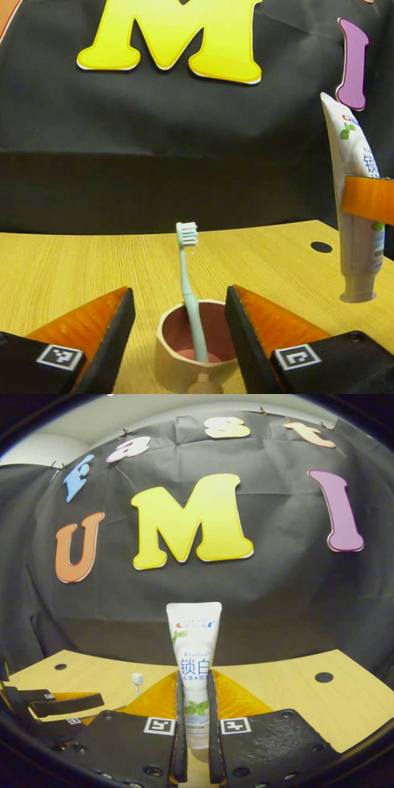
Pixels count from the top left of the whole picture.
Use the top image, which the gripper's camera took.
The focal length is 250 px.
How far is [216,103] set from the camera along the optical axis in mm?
455

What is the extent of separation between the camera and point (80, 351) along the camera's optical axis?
0.069m

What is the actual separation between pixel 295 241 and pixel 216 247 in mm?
208

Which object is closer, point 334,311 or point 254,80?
point 334,311

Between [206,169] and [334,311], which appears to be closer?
[334,311]

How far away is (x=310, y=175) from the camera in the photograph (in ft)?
2.069

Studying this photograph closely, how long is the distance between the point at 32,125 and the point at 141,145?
8.56 inches

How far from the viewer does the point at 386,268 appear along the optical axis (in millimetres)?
438

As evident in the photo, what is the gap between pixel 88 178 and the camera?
439 mm

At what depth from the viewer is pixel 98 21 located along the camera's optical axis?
334 mm

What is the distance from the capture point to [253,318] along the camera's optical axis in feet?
0.359

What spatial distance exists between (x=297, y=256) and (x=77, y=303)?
43.7 centimetres

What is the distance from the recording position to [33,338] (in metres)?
0.077

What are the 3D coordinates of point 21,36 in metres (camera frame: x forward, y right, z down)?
(0.282, -0.335, -0.354)

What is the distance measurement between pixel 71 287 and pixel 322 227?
66.5 centimetres

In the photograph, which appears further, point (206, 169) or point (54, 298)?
point (206, 169)

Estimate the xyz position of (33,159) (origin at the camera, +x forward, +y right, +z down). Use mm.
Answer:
(384, -305, -79)

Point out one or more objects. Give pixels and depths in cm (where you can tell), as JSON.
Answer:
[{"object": "table", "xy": [1, 287], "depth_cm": 26.0}, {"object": "cup", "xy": [186, 356]}, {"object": "toothbrush", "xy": [189, 287]}]
